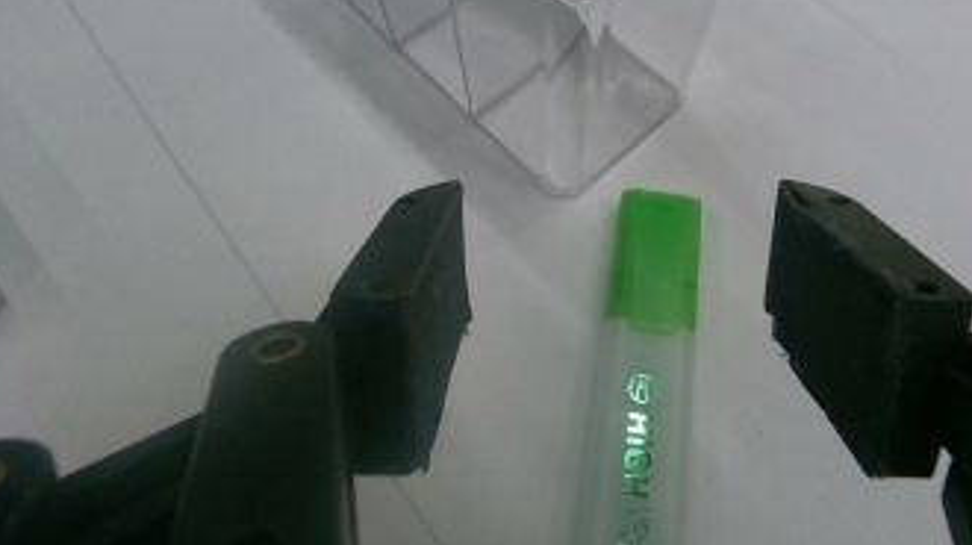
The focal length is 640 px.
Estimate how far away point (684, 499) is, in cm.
14.9
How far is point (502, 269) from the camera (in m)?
0.185
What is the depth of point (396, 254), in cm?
8.1
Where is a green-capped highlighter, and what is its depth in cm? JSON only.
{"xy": [634, 496], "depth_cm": 14.5}
